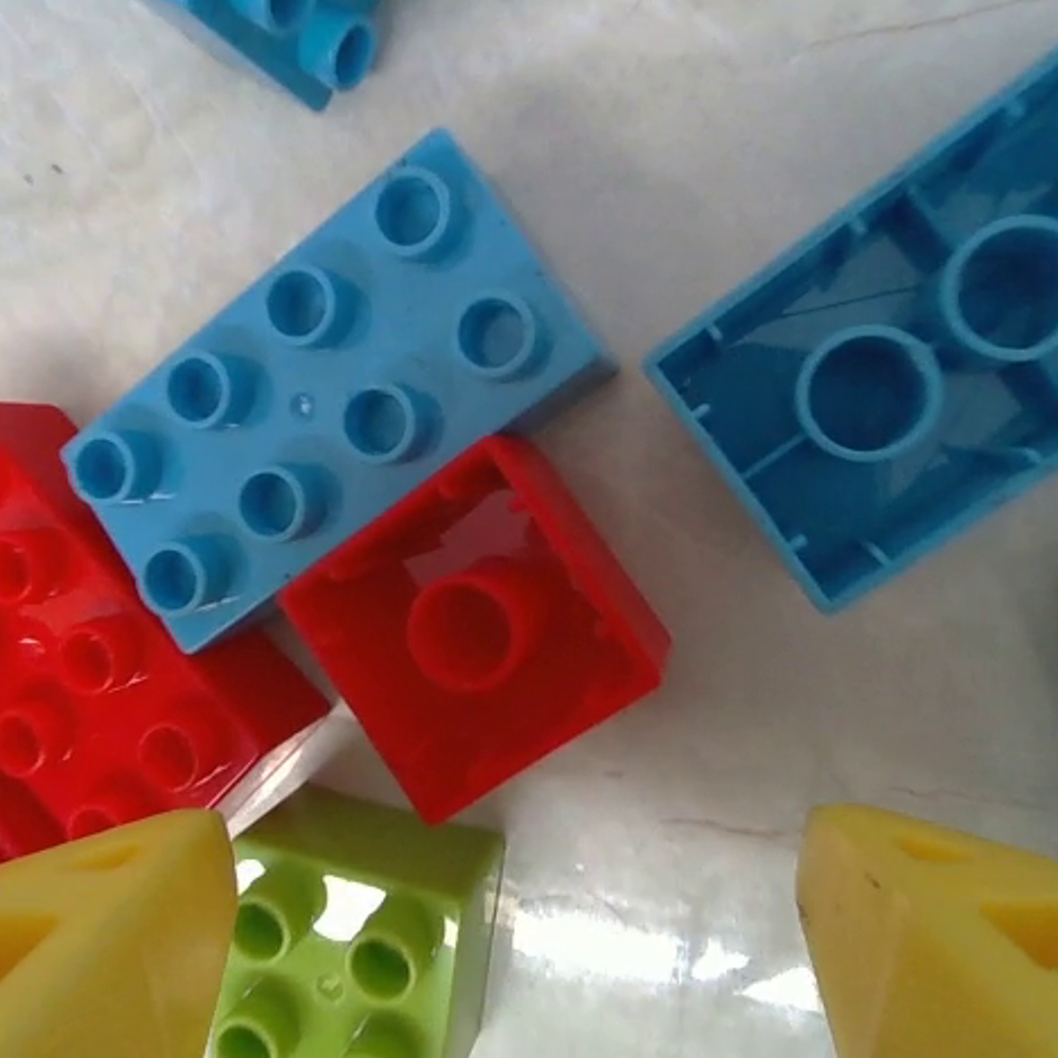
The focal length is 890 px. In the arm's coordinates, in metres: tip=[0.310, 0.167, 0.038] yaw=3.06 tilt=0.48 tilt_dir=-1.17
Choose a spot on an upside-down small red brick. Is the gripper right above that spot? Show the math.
Upside-down small red brick: at (472, 623)
Where the gripper would land: (560, 773)
Error right in the image: about -0.007 m
Error up in the image: about 0.024 m
Image right, in the arm's axes = (cos(yaw), sin(yaw)) = (cos(3.06), sin(3.06)) = (-0.997, 0.082)
Image up, in the arm's axes = (-sin(yaw), cos(yaw)) = (-0.082, -0.997)
Move = error right * image right + error up * image up = -0.007 * (-0.997, 0.082) + 0.024 * (-0.082, -0.997) = (0.005, -0.025) m
Goal = tip + move = (0.310, 0.167) + (0.005, -0.025) = (0.315, 0.142) m
Length of the move = sqrt(0.005^2 + (-0.025)^2) = 0.025 m
Lined up (within 0.02 m)? 0.025 >= 0.02, so no
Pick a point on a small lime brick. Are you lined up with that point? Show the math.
Small lime brick: at (353, 935)
Where the gripper would land: (560, 773)
Error right in the image: about -0.023 m
Error up in the image: about -0.015 m
Image right, in the arm's axes = (cos(yaw), sin(yaw)) = (cos(3.06), sin(3.06)) = (-0.997, 0.082)
Image up, in the arm's axes = (-sin(yaw), cos(yaw)) = (-0.082, -0.997)
Move = error right * image right + error up * image up = -0.023 * (-0.997, 0.082) + (-0.015) * (-0.082, -0.997) = (0.024, 0.013) m
Goal = tip + move = (0.310, 0.167) + (0.024, 0.013) = (0.334, 0.180) m
Length of the move = sqrt(0.024^2 + 0.013^2) = 0.027 m
Lined up (within 0.02 m)? 0.027 >= 0.02, so no
